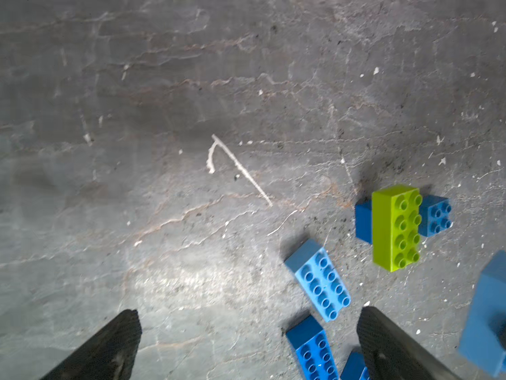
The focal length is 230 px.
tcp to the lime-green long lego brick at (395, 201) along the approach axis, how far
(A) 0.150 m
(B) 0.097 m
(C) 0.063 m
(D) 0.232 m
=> B
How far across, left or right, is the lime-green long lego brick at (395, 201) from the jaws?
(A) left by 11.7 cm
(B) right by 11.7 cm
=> B
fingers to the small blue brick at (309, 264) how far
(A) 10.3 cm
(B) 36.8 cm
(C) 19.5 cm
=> A
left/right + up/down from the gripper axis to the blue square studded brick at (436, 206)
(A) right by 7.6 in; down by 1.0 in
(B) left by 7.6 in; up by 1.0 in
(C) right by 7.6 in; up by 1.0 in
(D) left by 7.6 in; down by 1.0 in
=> A
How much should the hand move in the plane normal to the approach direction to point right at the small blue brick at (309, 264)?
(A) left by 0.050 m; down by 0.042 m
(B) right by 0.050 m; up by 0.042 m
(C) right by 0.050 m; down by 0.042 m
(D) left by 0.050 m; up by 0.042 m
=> C
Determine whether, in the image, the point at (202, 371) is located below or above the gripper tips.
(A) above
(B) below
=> B
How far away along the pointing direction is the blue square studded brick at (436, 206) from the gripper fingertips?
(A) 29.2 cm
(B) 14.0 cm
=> B
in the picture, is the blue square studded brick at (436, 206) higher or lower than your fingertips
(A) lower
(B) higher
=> B
